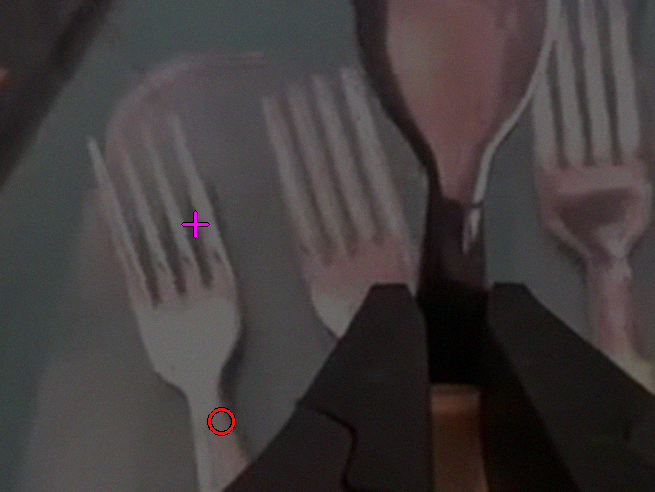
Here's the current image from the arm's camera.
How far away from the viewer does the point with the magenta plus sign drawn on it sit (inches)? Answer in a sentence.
The camera sees the point with the magenta plus sign drawn on it at a depth of 9.4 in.
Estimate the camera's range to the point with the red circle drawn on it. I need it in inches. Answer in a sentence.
The point with the red circle drawn on it is at a depth of 8.3 in.
